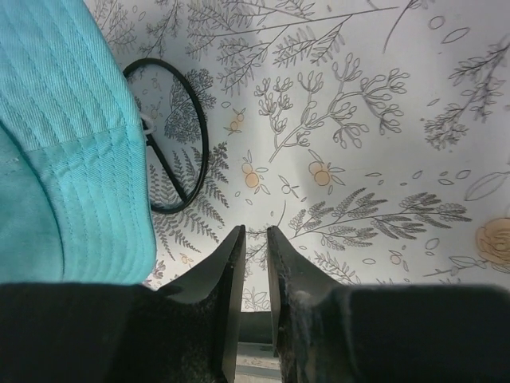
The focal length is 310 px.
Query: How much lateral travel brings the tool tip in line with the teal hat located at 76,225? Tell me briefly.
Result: Approximately 9.4 cm left.
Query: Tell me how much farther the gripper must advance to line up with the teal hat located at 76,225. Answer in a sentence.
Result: That'd be 0.9 cm.
